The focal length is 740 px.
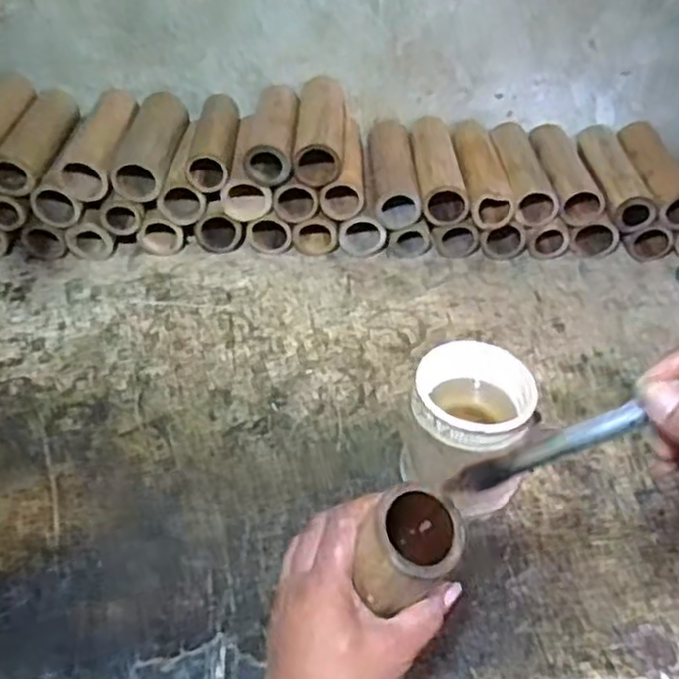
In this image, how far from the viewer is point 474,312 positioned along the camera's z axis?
844 millimetres

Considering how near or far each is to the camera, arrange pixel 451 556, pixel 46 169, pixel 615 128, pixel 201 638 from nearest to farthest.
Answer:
pixel 451 556
pixel 201 638
pixel 46 169
pixel 615 128

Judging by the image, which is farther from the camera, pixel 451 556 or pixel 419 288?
pixel 419 288

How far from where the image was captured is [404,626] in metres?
0.447

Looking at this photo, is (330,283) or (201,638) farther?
(330,283)

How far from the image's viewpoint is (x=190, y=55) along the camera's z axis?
3.011 ft

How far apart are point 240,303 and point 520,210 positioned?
352 millimetres

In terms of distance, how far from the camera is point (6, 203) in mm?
858

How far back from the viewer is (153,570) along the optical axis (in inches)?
24.68

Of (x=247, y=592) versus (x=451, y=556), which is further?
(x=247, y=592)

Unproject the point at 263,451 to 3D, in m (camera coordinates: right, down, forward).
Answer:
(-0.070, 0.103, 0.705)

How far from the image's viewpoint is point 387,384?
76.0 cm

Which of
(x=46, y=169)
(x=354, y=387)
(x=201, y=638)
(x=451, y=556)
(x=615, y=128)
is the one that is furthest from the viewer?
(x=615, y=128)

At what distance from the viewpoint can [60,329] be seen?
0.822m

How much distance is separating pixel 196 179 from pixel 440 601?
557mm

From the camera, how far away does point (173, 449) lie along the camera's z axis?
0.707m

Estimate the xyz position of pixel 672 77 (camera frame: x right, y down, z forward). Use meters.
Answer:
(0.434, -0.341, 0.932)

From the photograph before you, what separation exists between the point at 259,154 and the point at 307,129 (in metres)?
0.066

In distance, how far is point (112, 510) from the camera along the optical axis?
26.09 inches

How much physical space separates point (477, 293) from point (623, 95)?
35.4 cm

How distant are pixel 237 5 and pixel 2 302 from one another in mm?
447

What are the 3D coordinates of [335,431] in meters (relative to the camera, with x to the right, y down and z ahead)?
(-0.004, 0.086, 0.720)

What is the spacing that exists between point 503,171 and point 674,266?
24.3 centimetres
